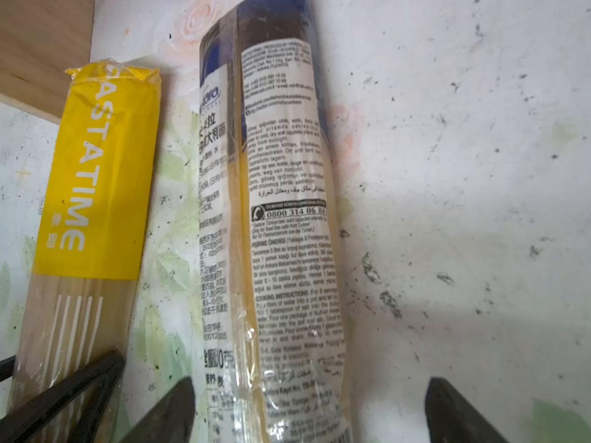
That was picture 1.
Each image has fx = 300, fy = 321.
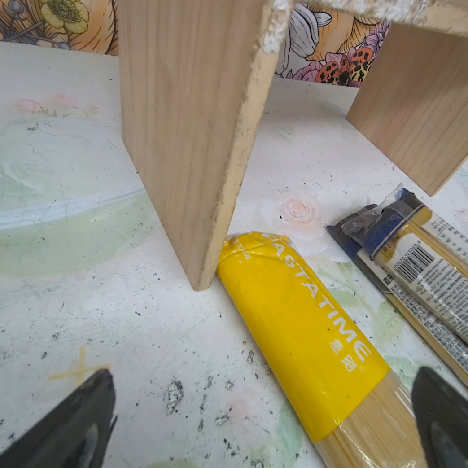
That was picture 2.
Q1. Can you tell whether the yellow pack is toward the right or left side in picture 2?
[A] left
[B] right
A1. [B] right

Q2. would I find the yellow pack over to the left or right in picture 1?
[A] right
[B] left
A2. [B] left

